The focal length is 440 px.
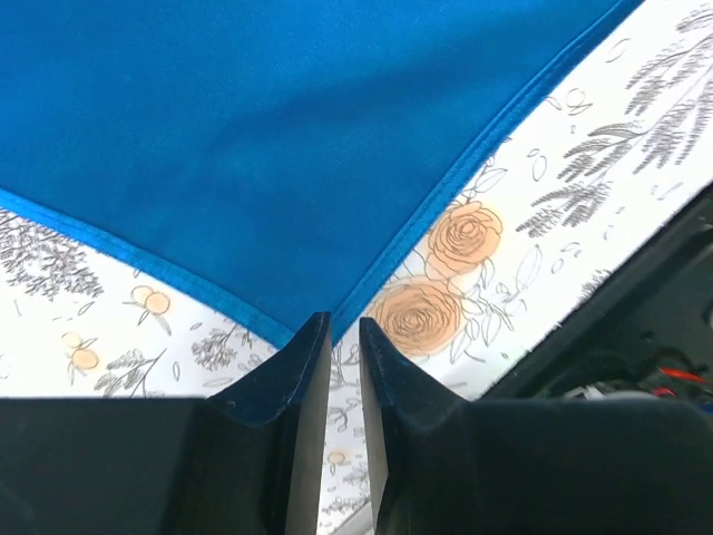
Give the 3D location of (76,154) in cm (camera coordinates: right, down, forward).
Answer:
(-8.9, -3.8, 14.1)

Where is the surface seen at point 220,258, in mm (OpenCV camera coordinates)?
(-48, -5, 163)

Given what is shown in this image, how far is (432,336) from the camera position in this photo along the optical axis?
0.612 ft

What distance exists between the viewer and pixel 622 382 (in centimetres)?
19.2

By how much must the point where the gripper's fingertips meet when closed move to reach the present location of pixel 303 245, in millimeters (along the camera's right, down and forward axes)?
(-15, -27, 12)

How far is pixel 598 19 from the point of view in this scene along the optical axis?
0.12 metres

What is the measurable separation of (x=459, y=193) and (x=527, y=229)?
31 millimetres

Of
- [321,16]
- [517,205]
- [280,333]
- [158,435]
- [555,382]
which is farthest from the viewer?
[555,382]

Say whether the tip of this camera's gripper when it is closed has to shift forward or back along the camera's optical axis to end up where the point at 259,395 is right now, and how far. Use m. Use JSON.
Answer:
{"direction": "back", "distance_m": 0.070}

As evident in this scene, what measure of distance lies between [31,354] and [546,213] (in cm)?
21.7

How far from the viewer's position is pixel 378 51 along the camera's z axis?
0.421 ft

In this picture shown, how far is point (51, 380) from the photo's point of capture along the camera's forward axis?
19.3 centimetres

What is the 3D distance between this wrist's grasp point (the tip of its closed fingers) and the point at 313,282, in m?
0.03

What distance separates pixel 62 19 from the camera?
0.12 metres

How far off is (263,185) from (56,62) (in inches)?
2.73

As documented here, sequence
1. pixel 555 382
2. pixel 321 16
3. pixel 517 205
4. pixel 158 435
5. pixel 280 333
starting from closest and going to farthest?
pixel 158 435 < pixel 321 16 < pixel 517 205 < pixel 280 333 < pixel 555 382

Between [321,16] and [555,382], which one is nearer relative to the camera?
[321,16]

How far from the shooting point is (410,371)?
0.306ft

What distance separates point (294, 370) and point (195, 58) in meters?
0.10

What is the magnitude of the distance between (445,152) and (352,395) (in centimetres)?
11.8

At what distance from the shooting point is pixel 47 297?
0.17 meters

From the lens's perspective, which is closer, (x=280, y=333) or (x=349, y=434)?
(x=280, y=333)

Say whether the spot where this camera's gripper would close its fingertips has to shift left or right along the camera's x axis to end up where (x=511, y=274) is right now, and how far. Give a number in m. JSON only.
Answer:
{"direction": "right", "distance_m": 0.066}

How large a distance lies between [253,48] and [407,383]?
104 mm

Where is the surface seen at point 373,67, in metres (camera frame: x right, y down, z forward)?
(0.008, -0.061, 0.130)

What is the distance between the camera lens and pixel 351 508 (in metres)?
0.26
